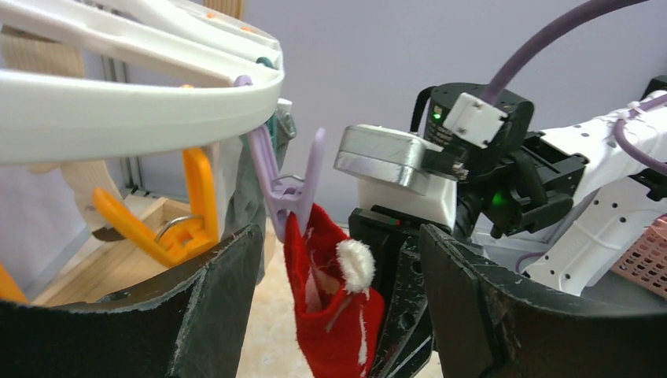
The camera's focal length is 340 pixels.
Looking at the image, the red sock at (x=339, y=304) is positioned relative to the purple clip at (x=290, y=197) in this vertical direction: down.
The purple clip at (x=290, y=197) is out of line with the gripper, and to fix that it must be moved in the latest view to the right.
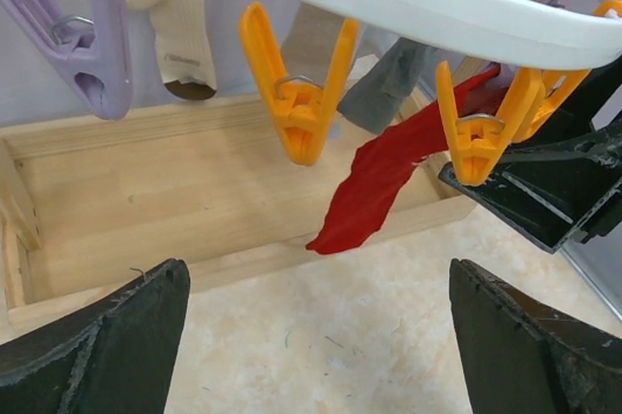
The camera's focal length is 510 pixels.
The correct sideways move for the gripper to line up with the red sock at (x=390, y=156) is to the right.
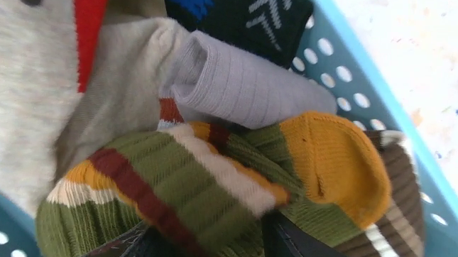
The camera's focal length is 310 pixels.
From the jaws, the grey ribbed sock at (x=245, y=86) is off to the right as seen in the photo.
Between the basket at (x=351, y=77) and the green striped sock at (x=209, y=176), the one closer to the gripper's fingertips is the green striped sock.
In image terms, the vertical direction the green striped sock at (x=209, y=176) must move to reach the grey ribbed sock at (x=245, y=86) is up.
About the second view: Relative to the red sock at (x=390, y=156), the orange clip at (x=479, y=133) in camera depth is closer.
